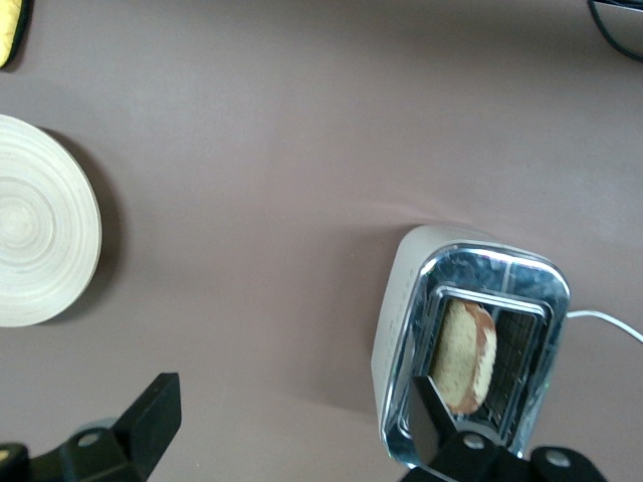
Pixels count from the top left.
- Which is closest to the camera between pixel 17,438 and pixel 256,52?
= pixel 256,52
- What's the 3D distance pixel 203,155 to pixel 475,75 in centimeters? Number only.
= 38.2
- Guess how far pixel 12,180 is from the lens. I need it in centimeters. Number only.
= 54.9
